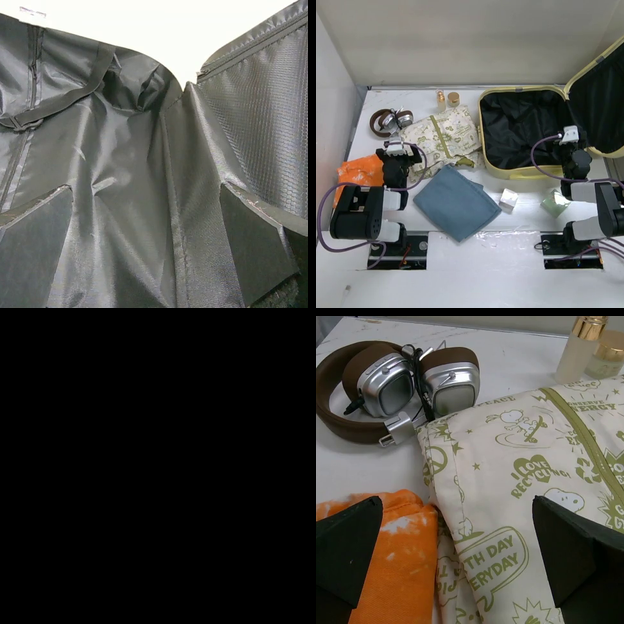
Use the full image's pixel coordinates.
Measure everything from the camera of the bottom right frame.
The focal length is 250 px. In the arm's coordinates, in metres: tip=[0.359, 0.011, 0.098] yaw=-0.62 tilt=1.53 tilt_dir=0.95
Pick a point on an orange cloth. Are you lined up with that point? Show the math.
Orange cloth: at (396, 572)
Going straight down, the gripper lands at: (456, 532)
Error right in the image ~ -0.040 m
Error up in the image ~ -0.028 m
Image right, in the arm's axes = (cos(yaw), sin(yaw)) = (cos(-0.62), sin(-0.62)) = (0.814, -0.581)
Image up, in the arm's axes = (-sin(yaw), cos(yaw)) = (0.581, 0.814)
Move = error right * image right + error up * image up = -0.040 * (0.814, -0.581) + (-0.028) * (0.581, 0.814) = (-0.049, 0.000) m
Goal = tip + move = (0.359, 0.011) + (-0.049, 0.000) = (0.310, 0.011) m
Length of the move = sqrt((-0.049)**2 + 0.000**2) = 0.049 m
Lined up (within 0.02 m)? 0.049 >= 0.02, so no
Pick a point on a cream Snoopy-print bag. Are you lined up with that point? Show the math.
Cream Snoopy-print bag: at (541, 483)
Going straight down, the gripper lands at: (456, 532)
Error right in the image ~ 0.069 m
Error up in the image ~ 0.041 m
Image right, in the arm's axes = (cos(yaw), sin(yaw)) = (cos(-0.62), sin(-0.62)) = (0.814, -0.581)
Image up, in the arm's axes = (-sin(yaw), cos(yaw)) = (0.581, 0.814)
Move = error right * image right + error up * image up = 0.069 * (0.814, -0.581) + 0.041 * (0.581, 0.814) = (0.080, -0.007) m
Goal = tip + move = (0.359, 0.011) + (0.080, -0.007) = (0.439, 0.004) m
Length of the move = sqrt(0.080**2 + (-0.007)**2) = 0.080 m
Lined up (within 0.02 m)? 0.080 >= 0.02, so no
